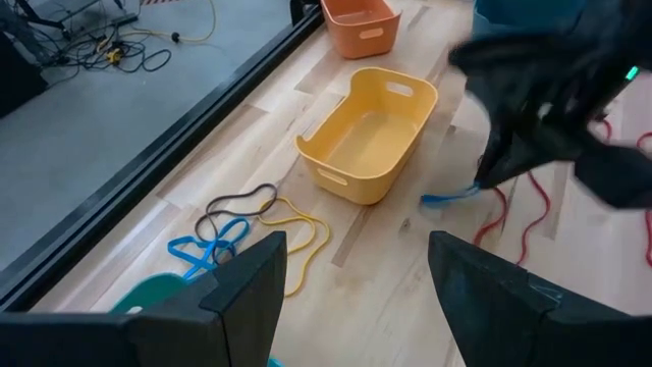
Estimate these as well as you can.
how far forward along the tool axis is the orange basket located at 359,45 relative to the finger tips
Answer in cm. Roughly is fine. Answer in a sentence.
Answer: Along where the gripper points, the separation between its tips and the orange basket located at 359,45 is 42 cm.
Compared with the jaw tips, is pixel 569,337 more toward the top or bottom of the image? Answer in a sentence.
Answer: Pixel 569,337 is nearer the bottom of the image than the jaw tips.
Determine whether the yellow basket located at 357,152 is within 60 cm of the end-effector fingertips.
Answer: Yes.
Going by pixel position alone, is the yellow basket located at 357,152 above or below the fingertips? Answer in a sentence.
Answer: The yellow basket located at 357,152 appears above the fingertips in the photo.
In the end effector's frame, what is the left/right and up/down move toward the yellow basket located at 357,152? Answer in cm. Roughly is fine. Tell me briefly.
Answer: You'd move 2 cm right and 4 cm down.
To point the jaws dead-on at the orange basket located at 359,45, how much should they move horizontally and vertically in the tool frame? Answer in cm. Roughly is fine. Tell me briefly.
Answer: The gripper should go 3 cm right and 8 cm up.
